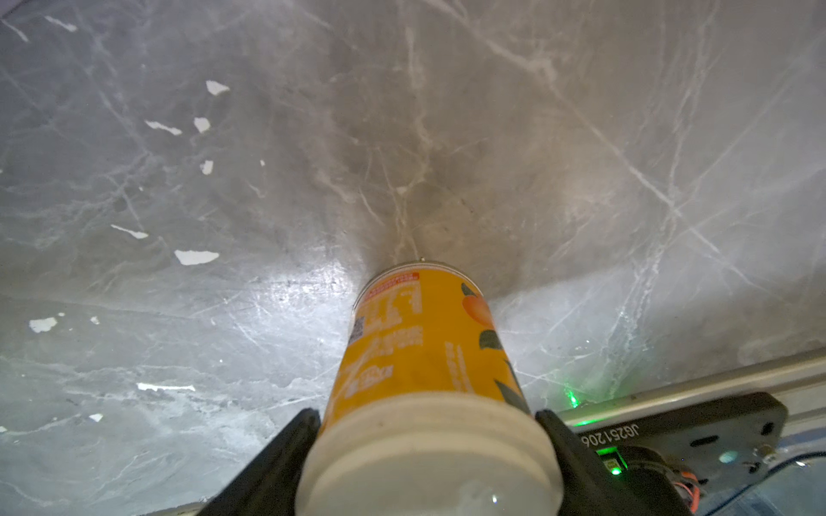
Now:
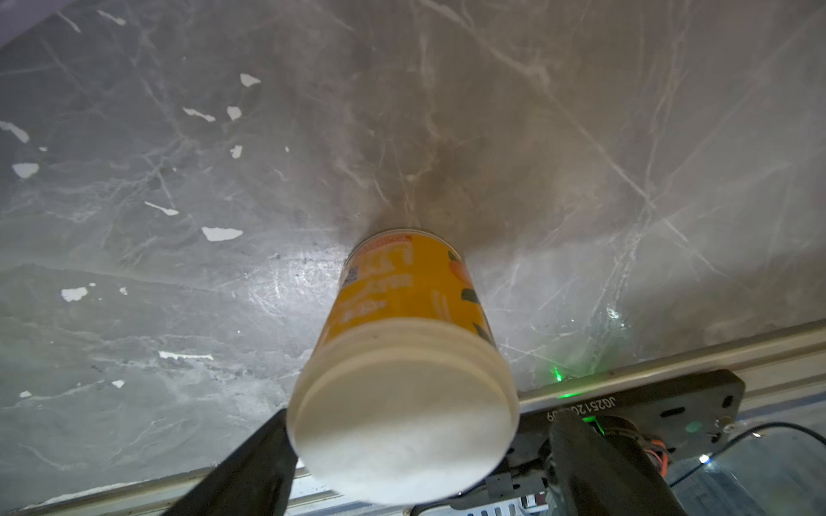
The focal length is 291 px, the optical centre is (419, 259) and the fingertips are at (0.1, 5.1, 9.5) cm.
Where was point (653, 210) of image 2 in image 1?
[678, 217]
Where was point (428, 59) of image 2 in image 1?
[416, 57]
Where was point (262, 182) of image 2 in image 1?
[237, 199]
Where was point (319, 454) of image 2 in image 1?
out of view
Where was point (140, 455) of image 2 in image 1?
[124, 490]
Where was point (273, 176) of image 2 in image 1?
[249, 192]
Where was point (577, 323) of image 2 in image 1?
[594, 344]
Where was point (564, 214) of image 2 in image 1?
[576, 225]
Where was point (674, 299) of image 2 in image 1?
[704, 316]
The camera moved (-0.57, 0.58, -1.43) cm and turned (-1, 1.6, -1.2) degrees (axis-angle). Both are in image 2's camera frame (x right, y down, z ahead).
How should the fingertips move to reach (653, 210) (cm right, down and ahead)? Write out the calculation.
In image 1: (678, 217)
Lens distortion: small, but non-square pixels can throw off triangulation
Depth ≈ 14.3 cm
Right of the camera = (x − centre x) × depth ÷ focal length = (653 − 419) × 14.3 ÷ 291 = 11.5 cm
Down from the camera = (y − centre y) × depth ÷ focal length = (210 − 259) × 14.3 ÷ 291 = -2.4 cm
From the fingertips = (right, down, depth) − fingertips = (11.5, -2.4, 14.3) − (0.1, 5.1, 9.5) = (11.4, -7.5, 4.8) cm
Between the fingers? no
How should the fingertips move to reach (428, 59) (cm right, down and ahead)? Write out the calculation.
In image 1: (416, 57)
Lens distortion: small
Without the rotation = (416, 57) rotated by (1, -1.6, 1.2) degrees = (412, 49)
Parallax in x = 412 − 428 = -16 px
Pixels from centre = 412 − 419 = -7 px
Depth = (focal length × move right − pixels from centre × move ahead) ÷ parallax = (291 × (-0.57) − (-7) × (-1.43)) ÷ (-16) = (-165.87 − 10.01) ÷ (-16) = -175.88 ÷ (-16) = 11.0 cm
Right of the camera ≈ 0.3 cm
Down from the camera ≈ -7.0 cm
From the fingertips = (right, down, depth) − fingertips = (0.3, -7.0, 11.0) − (0.1, 5.1, 9.5) = (0.2, -12.1, 1.5) cm
Between the fingers? no
